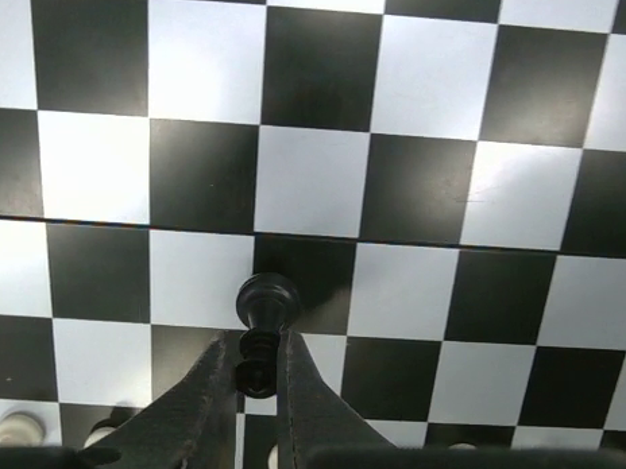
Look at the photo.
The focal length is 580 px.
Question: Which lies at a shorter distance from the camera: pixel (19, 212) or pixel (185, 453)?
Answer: Should be pixel (185, 453).

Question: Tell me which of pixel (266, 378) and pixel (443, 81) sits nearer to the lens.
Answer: It's pixel (266, 378).

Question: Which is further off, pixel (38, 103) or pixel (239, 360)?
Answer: That's pixel (38, 103).

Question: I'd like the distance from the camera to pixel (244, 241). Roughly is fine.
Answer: About 0.18 m from the camera.

